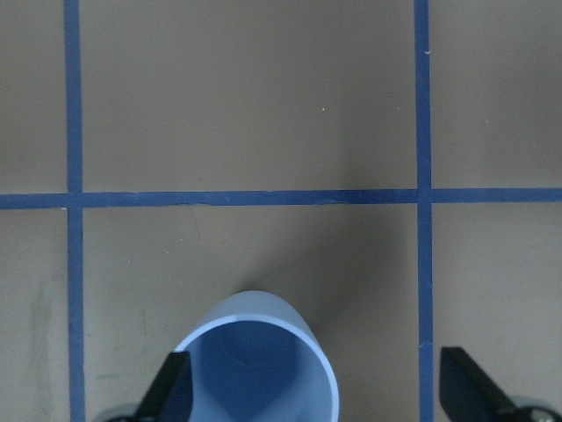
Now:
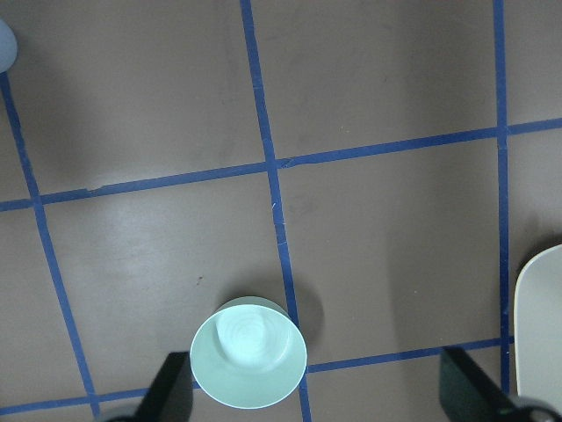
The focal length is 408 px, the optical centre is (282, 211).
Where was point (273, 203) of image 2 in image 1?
out of view
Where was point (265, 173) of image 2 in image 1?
out of view
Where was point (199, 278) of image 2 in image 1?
out of view
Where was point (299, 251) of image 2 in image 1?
out of view
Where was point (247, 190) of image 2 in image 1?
out of view
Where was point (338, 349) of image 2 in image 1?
out of view
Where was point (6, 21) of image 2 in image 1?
out of view
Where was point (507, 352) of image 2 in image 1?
out of view
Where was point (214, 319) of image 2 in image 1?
out of view
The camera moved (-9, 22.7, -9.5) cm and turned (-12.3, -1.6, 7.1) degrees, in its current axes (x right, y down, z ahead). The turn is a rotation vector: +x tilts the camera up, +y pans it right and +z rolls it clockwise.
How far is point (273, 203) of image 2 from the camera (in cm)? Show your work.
Same point in image 1: out of view, so can't triangulate
Depth ≈ 42.5 cm
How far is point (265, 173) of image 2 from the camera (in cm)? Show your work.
Same point in image 1: out of view, so can't triangulate
Depth ≈ 41.7 cm
